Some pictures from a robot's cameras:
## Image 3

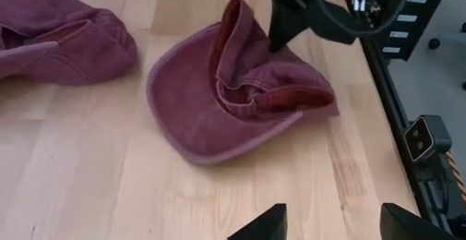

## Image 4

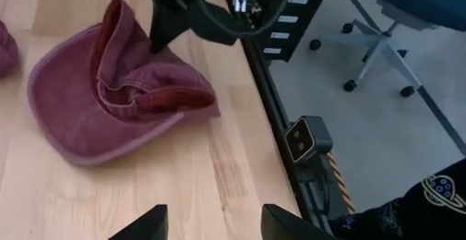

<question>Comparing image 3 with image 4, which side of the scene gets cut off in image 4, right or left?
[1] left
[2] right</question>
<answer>1</answer>
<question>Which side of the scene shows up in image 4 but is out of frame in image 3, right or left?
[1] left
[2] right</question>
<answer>2</answer>
